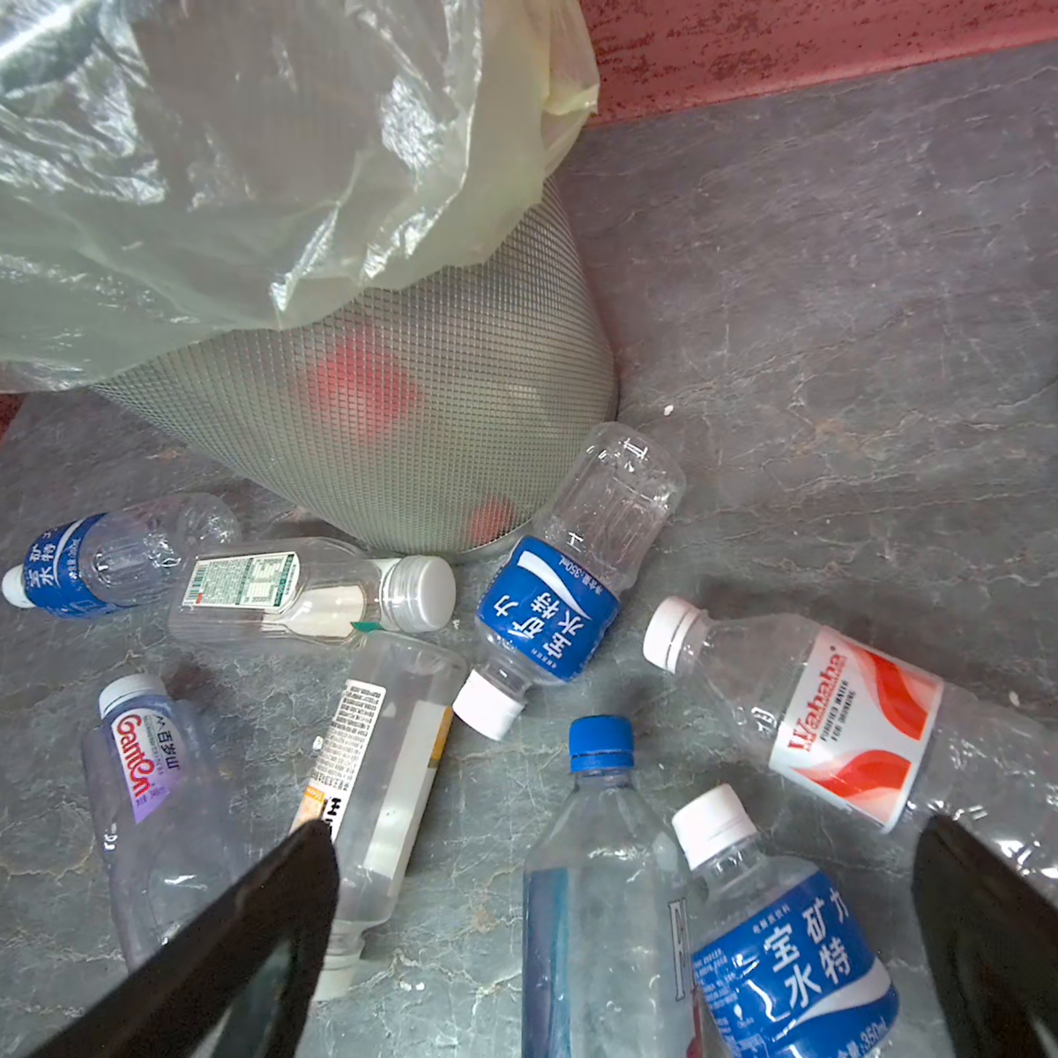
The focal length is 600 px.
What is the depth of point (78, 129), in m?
0.124
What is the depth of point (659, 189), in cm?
46.9
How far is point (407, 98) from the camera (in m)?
0.144
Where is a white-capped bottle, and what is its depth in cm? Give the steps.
Pixel: (779, 953)
Endpoints: (695, 978), (840, 893)
Apparent span = √((840 - 695)² + (978 - 893)²) = 168 px
True span ≈ 6.1 cm
Depth = focal length × true span / apparent span = 600 × 6.1 / 168 = 21.8 cm
